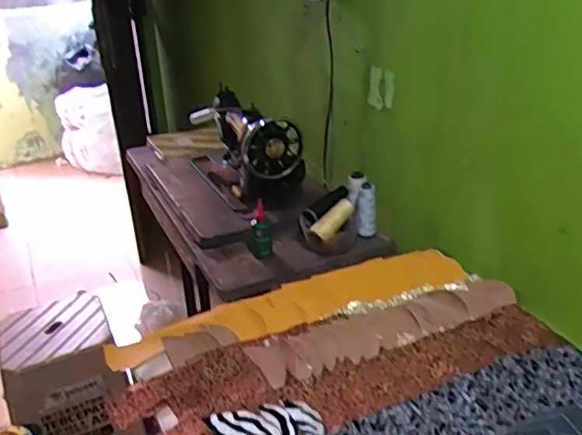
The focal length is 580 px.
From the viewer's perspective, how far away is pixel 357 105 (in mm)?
1395

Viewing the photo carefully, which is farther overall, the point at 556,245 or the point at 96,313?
the point at 96,313

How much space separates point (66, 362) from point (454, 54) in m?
1.19

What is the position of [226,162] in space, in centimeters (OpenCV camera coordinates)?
(-17.6, -15.1, 159.7)

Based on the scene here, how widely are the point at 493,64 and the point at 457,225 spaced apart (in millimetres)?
321

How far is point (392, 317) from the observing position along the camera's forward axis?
969 millimetres

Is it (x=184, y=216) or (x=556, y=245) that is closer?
(x=556, y=245)

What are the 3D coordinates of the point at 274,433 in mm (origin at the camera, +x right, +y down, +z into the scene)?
(-22, 283, 762)

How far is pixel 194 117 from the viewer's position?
1545 mm

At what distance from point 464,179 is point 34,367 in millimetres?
1143

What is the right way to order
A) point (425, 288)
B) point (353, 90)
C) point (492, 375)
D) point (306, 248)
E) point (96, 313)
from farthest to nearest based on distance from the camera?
1. point (96, 313)
2. point (353, 90)
3. point (306, 248)
4. point (425, 288)
5. point (492, 375)

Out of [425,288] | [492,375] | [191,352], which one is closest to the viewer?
[492,375]

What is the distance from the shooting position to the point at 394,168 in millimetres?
1287

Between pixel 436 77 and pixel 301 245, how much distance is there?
16.86 inches

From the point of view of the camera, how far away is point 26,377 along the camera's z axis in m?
1.47

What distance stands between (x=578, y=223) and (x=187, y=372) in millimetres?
623

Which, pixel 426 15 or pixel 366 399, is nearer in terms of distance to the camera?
pixel 366 399

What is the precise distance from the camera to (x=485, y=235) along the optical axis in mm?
1077

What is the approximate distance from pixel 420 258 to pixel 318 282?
0.21m

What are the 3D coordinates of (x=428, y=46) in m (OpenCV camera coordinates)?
(0.257, -0.321, 1.087)

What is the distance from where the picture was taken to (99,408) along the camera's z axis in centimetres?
156.4

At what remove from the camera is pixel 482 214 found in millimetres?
1070

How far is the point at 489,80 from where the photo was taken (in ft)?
3.17
